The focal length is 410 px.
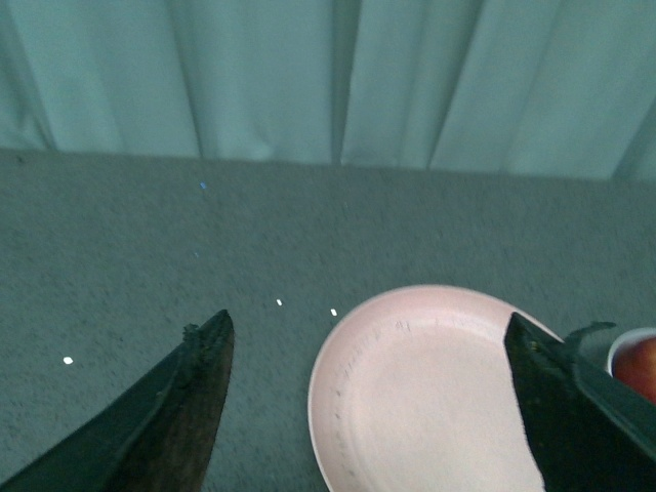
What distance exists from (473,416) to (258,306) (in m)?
0.210

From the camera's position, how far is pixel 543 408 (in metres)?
0.083

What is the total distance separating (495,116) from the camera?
0.517 metres

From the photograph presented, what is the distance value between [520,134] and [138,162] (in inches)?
20.41

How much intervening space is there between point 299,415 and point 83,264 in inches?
11.14

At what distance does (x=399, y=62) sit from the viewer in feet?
1.570

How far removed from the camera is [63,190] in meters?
0.515

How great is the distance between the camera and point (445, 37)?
0.464 metres

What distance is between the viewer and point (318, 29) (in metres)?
0.459

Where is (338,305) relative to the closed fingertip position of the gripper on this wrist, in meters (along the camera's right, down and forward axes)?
(0.001, 0.034, 0.298)

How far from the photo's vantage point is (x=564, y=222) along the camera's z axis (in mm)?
513

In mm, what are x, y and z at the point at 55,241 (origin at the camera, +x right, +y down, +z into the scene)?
(-302, -12, 451)

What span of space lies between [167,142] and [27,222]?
0.198 metres

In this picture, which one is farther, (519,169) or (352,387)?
(519,169)

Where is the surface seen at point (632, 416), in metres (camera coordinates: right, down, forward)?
(0.049, 0.026, 0.065)

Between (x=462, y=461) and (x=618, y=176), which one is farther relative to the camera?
(x=618, y=176)

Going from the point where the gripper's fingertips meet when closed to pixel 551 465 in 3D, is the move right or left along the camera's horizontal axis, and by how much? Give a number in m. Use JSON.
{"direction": "right", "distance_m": 0.035}

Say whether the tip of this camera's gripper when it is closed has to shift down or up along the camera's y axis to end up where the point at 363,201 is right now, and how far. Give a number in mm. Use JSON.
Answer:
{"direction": "up", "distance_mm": 83}

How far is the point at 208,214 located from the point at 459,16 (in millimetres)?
363

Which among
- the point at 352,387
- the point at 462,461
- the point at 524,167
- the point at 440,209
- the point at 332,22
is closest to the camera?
the point at 462,461

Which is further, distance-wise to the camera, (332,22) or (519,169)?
(519,169)

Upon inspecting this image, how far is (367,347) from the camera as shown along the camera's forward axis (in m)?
0.355

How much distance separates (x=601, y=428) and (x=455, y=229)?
0.440 metres

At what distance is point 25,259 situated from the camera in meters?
0.430

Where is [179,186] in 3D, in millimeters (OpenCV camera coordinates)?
(-191, -86, 529)

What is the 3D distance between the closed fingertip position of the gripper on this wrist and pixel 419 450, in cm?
24.3

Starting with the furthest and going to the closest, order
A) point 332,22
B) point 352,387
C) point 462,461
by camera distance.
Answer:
point 332,22, point 352,387, point 462,461
